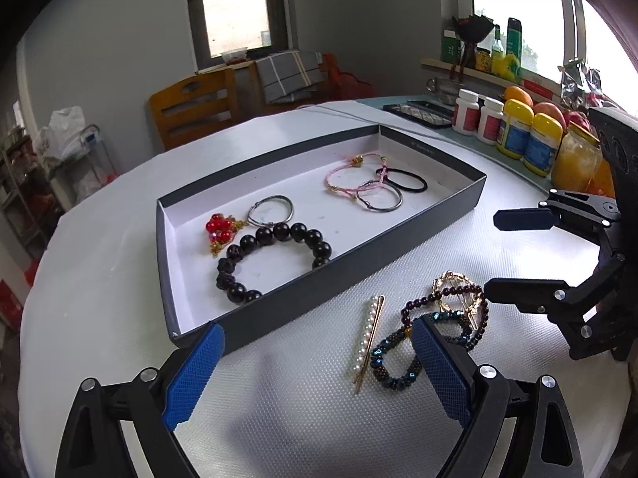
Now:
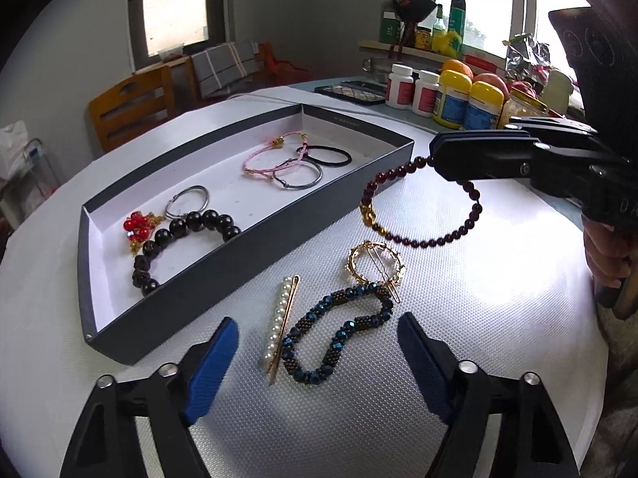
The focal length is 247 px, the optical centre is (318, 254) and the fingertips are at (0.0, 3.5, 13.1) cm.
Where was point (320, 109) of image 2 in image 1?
[396, 132]
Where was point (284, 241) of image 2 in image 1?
[376, 263]
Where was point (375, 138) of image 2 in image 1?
[450, 167]
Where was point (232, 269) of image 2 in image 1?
[329, 285]
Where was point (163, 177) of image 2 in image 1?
[243, 182]
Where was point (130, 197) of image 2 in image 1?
[208, 198]
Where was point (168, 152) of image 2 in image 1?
[249, 160]
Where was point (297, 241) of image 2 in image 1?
[384, 263]
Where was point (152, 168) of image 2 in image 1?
[232, 172]
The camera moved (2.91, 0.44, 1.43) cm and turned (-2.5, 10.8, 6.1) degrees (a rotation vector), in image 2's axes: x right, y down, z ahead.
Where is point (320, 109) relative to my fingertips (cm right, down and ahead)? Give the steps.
Same point in image 1: (396, 132)
Lens distortion: too large to triangulate
Depth by eye: about 26.6 cm
Right of the camera: about 0.2 cm
Down from the camera: about -17.9 cm
From the fingertips = (right, down, depth) - fingertips = (0.2, -17.9, 26.6) - (0.0, 3.5, 13.1) = (0.2, -21.4, 13.5) cm
Is that point where the fingertips would close? no
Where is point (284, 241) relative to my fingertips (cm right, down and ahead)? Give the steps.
Same point in image 1: (376, 263)
Lens distortion: small
With the camera's turn undone = (376, 263) rotated by (2.5, -10.8, -6.1) degrees = (329, 249)
Disparity in x = 329 - 284 = 45 px
Pixels from centre = 329 - 318 = 11 px
Depth = (focal length * move right - pixels from centre * move ahead) / disparity = (247 * 2.91 - 11 * 1.43) / 45 = (718.77 - 15.73) / 45 = 703.04 / 45 = 15.6 cm
Right of the camera = (x - centre x) * depth / focal length = (284 - 318) * 15.6 / 247 = -2.1 cm
Down from the camera = (y - centre y) * depth / focal length = (241 - 254) * 15.6 / 247 = -0.8 cm
From the fingertips = (right, down, depth) - fingertips = (-2.1, -0.8, 15.6) - (0.0, 3.5, 13.1) = (-2.1, -4.3, 2.5) cm
Is that point where the fingertips would close? no
